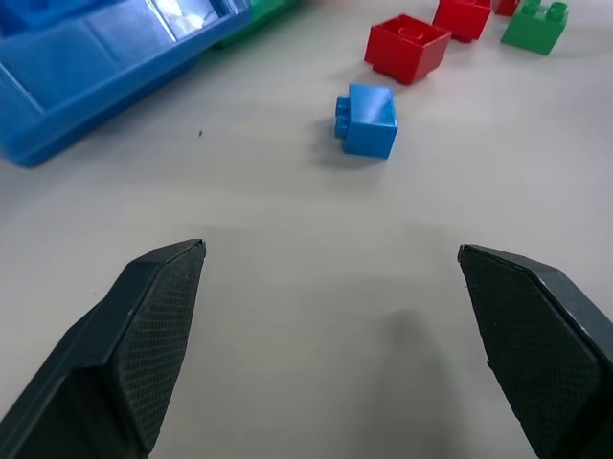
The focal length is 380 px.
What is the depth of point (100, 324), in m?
0.061
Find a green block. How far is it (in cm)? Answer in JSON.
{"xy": [534, 29], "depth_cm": 24.2}
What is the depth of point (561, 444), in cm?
6.3
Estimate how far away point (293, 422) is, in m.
0.088
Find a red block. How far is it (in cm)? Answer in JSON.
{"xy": [405, 50], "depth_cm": 19.3}
